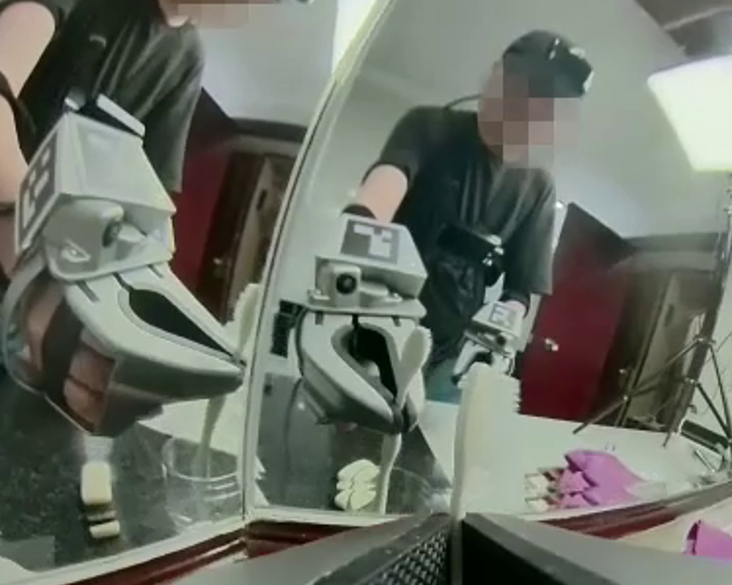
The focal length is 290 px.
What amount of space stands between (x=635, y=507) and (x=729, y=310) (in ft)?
5.402

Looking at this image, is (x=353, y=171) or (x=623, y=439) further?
(x=353, y=171)

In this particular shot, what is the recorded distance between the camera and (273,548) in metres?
0.120

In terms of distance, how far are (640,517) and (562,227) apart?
1741 mm

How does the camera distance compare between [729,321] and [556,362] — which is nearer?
[729,321]

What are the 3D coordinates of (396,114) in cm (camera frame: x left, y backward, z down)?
(-11.9, -157.6, -97.9)

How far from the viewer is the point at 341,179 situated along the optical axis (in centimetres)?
154.4

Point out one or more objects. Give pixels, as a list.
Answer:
- toothbrush (470, 437)

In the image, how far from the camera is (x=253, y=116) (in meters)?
2.000

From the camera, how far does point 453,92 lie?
154.1 cm

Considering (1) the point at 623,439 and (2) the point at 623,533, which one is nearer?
(2) the point at 623,533

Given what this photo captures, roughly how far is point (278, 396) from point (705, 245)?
7.364ft

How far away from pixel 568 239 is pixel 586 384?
99.5cm

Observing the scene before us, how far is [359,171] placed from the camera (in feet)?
5.109

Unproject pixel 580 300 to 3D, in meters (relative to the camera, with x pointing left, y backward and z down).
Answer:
(-1.307, -1.523, -0.007)

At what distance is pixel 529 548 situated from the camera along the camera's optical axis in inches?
2.01

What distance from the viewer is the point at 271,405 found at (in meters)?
0.551

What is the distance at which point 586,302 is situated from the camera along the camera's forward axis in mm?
1526
